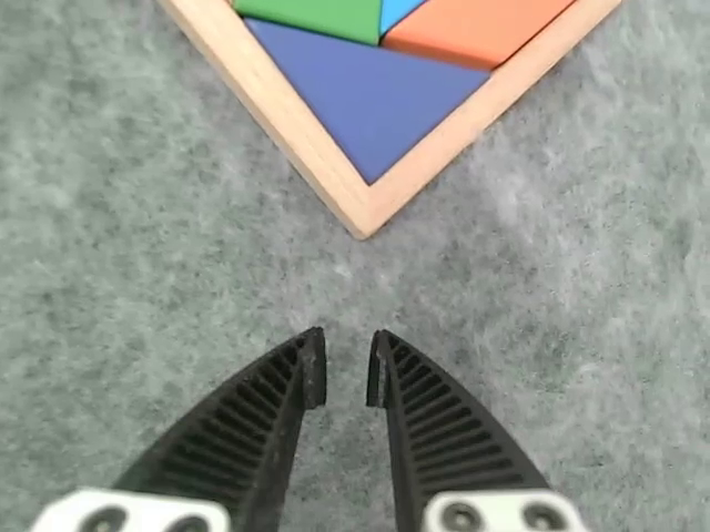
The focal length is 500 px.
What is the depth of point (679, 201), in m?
0.182
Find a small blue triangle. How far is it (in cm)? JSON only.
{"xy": [378, 99], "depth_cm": 12.8}
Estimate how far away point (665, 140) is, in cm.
17.8
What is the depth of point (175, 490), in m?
0.080
